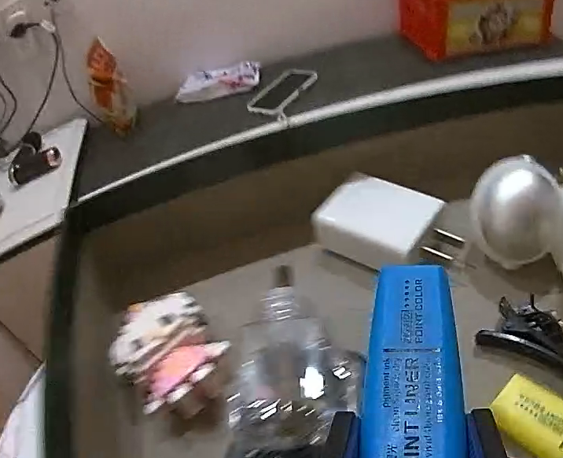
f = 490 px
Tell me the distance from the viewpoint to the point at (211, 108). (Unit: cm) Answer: That's 102.9 centimetres.
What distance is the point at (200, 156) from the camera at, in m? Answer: About 0.228 metres.
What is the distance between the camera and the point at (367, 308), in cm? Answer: Maybe 21.0 centimetres.
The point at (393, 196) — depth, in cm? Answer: Approximately 22.3 centimetres.
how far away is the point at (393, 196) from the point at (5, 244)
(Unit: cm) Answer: It's about 86.4 centimetres.
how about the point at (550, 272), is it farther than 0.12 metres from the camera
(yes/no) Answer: yes
